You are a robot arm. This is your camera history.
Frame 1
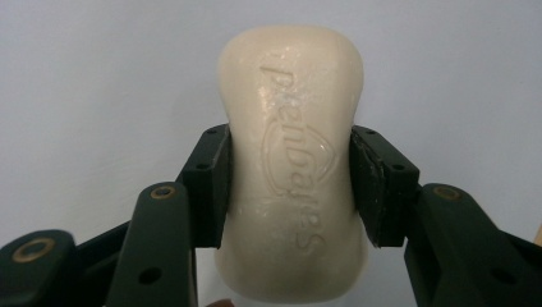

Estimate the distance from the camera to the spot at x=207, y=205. 0.075 m
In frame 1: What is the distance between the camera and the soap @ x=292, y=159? 0.078 m
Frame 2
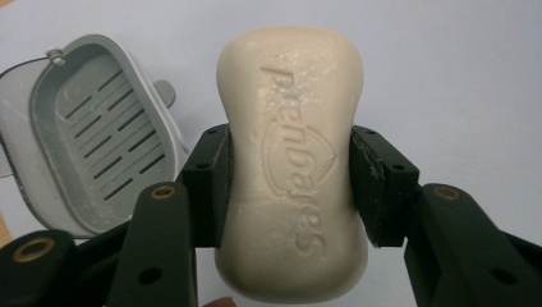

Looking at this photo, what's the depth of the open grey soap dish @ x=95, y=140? 0.184 m
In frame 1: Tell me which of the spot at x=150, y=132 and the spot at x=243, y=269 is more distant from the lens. the spot at x=150, y=132
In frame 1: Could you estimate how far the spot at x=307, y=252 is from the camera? 0.078 m
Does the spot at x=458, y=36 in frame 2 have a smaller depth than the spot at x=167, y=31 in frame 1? nope
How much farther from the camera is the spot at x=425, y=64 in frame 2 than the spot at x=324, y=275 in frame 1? 0.138 m
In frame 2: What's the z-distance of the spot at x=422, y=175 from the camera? 0.201 m
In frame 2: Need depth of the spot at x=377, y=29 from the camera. 0.225 m
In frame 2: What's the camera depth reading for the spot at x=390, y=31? 0.225 m
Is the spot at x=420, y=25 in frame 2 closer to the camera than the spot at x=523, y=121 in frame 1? nope
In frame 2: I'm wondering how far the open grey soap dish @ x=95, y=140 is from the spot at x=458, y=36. 0.284 m
